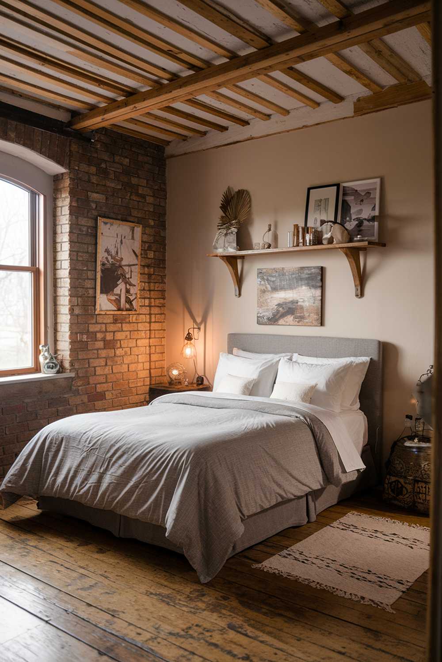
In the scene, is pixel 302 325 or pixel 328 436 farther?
pixel 302 325

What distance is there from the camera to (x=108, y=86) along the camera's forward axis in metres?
4.23

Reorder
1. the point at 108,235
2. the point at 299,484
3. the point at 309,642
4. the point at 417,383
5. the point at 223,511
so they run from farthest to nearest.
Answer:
the point at 108,235, the point at 417,383, the point at 299,484, the point at 223,511, the point at 309,642

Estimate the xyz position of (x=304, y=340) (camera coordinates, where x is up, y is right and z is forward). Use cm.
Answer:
(-8, 70, 490)

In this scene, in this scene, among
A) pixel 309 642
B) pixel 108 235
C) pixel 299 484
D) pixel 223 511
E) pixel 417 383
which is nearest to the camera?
pixel 309 642

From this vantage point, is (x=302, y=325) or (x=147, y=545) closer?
(x=147, y=545)

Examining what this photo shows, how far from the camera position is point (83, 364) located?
5113mm

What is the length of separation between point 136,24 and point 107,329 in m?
2.69

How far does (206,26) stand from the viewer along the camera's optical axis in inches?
133

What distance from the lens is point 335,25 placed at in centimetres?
324

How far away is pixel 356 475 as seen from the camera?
3.96 m

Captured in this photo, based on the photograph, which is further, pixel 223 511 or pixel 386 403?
pixel 386 403

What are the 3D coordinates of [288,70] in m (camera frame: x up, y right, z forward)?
(1.77, 0.46, 3.98)

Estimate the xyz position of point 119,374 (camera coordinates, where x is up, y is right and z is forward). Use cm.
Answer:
(-41, -94, 544)

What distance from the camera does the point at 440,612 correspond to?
1.05 metres

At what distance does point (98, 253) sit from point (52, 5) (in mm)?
2312

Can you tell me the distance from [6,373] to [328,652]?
11.2 feet

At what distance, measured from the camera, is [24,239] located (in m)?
4.98

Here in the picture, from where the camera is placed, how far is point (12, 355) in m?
4.87

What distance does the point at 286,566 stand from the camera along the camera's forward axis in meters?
3.12

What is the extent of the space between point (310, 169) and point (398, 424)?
7.22 feet

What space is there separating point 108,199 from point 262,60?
2.19 meters

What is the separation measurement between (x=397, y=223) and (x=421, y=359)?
1.04m
